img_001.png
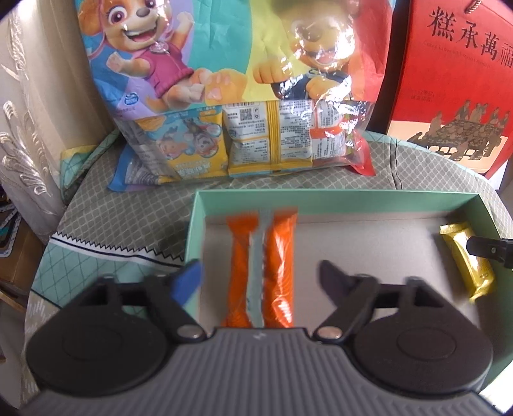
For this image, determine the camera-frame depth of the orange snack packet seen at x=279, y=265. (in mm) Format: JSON {"value_mm": 209}
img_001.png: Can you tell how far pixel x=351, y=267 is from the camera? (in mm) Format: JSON {"value_mm": 229}
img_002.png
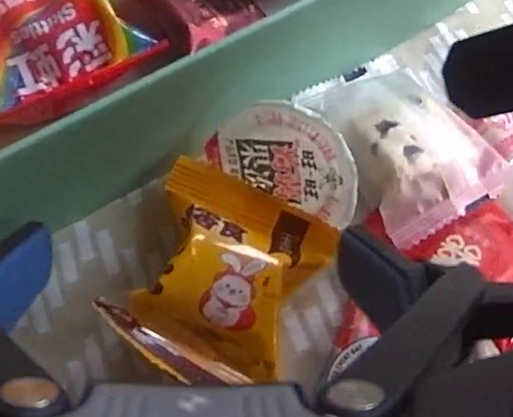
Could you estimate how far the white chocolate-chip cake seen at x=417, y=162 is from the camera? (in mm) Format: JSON {"value_mm": 172}
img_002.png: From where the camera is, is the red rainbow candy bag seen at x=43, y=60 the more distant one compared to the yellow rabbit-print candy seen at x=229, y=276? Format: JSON {"value": true}
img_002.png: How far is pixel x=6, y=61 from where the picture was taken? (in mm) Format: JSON {"value_mm": 180}
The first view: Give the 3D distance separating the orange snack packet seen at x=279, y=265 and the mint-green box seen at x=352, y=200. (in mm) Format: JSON {"value_mm": 103}
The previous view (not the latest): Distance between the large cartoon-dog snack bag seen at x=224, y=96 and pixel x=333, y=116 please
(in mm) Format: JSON {"value_mm": 124}
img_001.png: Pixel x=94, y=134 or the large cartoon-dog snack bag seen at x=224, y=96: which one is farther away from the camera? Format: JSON {"value": "pixel x=94, y=134"}
